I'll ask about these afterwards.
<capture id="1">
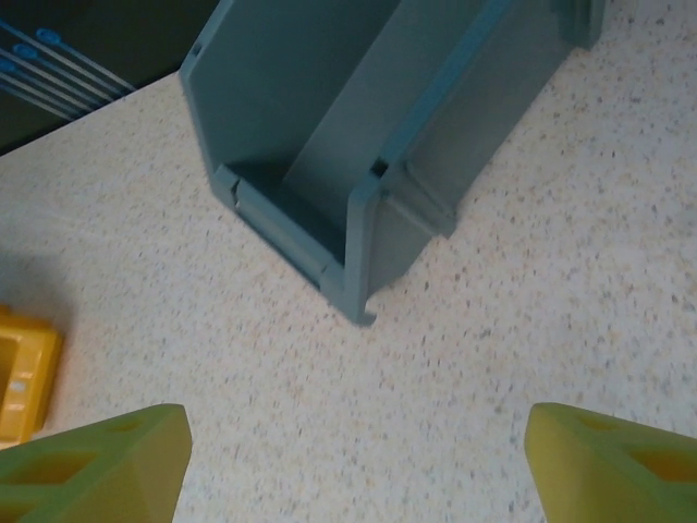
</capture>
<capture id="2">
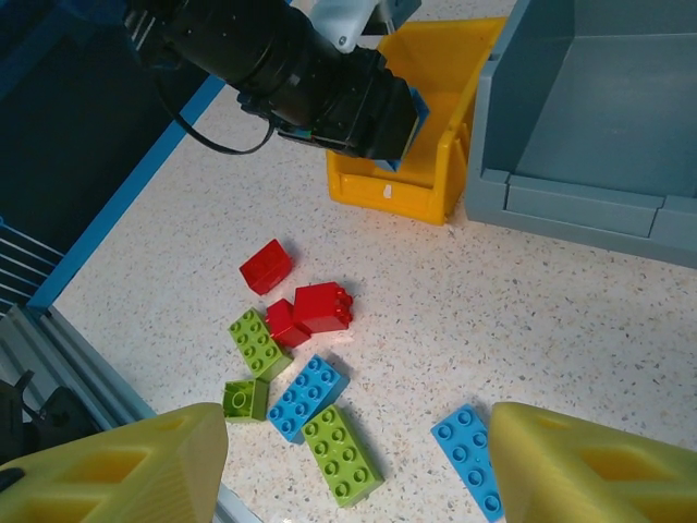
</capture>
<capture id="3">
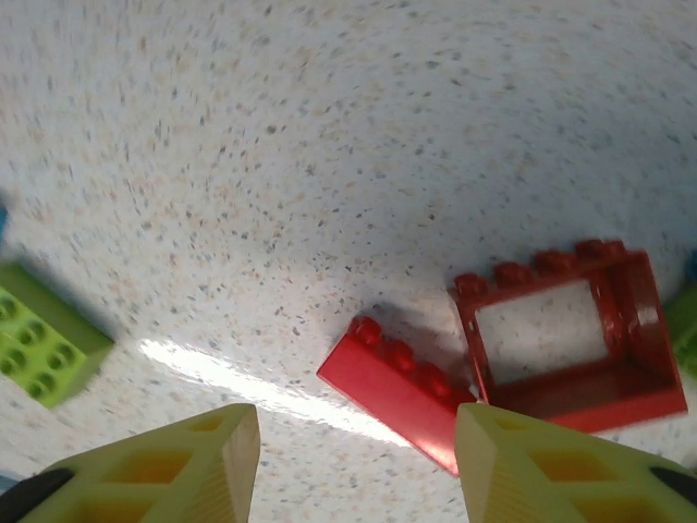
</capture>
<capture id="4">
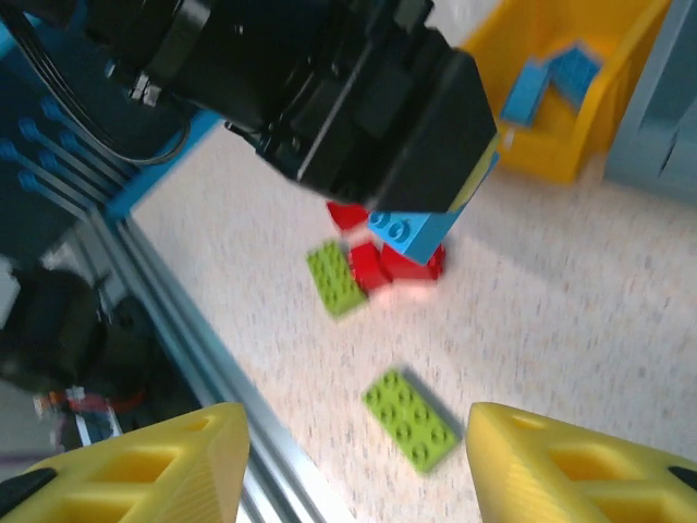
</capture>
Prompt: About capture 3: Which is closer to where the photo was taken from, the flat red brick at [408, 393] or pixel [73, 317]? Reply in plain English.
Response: The flat red brick at [408, 393] is the nearer one.

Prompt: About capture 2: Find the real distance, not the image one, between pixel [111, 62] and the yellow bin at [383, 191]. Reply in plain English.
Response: I'd say 0.486 meters.

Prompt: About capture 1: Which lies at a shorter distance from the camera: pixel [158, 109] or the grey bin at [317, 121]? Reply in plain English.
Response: The grey bin at [317, 121] is closest.

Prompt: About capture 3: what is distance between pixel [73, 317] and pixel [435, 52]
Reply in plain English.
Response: Somewhere around 0.194 meters.

